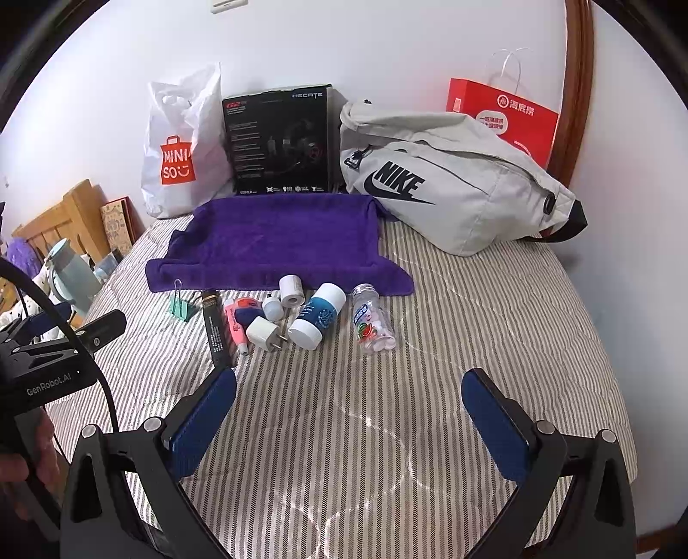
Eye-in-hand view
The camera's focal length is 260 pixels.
Suppose a gap were cut just big enough for the blue-white container at 321,311 to drop through. Could the grey Nike bag at 469,191 be dropped through it? Return JSON.
=> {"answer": "no"}
Is the statement that the blue-white container at 321,311 outsizes the grey Nike bag at 469,191 in real life untrue? Return JSON.
=> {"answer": "yes"}
After a pan to centre the green binder clip that goes twice as far as needed, on which side of centre does the green binder clip end up, left or right? Return JSON.
=> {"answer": "right"}
